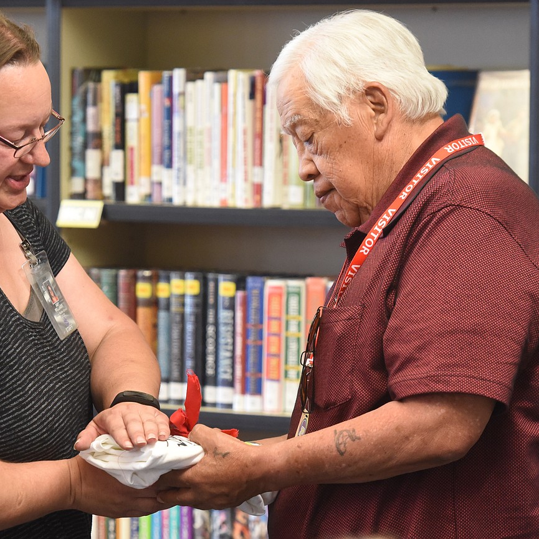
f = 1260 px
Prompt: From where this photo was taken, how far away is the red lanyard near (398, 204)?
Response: 142.3 cm

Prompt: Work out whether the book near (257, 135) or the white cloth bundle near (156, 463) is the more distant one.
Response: The book

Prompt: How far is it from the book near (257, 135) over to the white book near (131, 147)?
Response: 22.0 cm

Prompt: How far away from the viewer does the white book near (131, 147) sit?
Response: 214.9 cm

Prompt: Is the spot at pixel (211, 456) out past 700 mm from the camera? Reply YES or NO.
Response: YES

